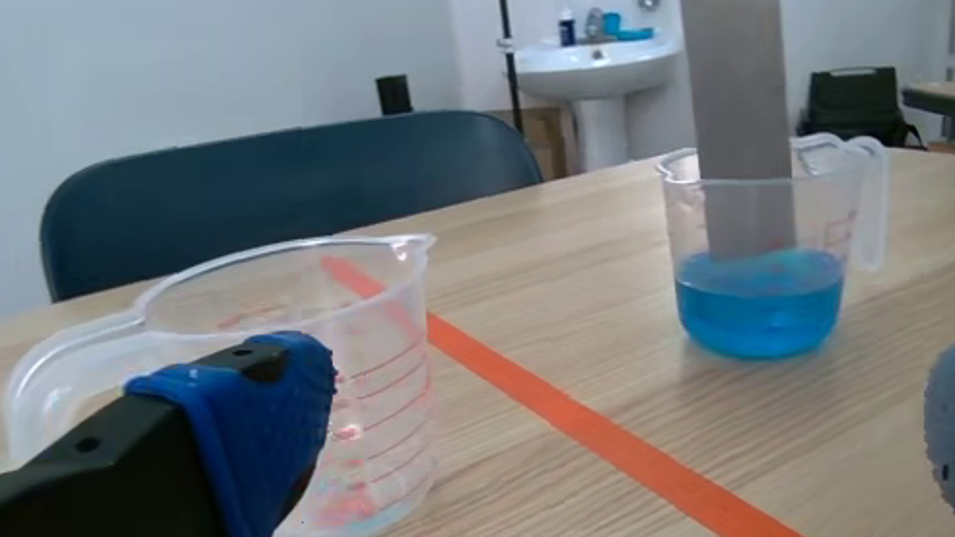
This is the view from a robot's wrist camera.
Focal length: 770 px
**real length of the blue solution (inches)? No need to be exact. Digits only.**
3

